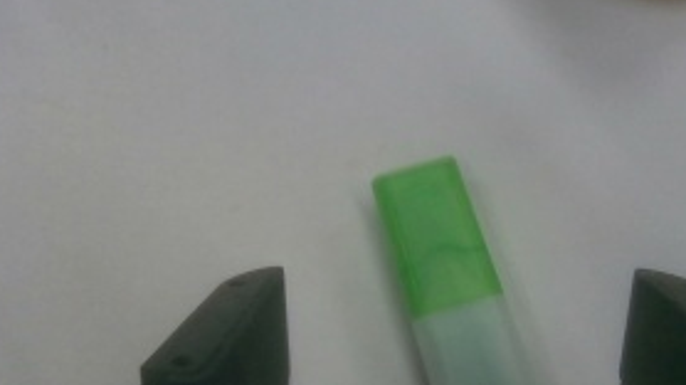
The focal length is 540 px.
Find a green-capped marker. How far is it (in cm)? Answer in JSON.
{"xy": [465, 339], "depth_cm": 12.9}
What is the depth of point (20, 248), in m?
0.154
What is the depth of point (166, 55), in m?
0.173
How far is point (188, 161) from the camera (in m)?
0.161
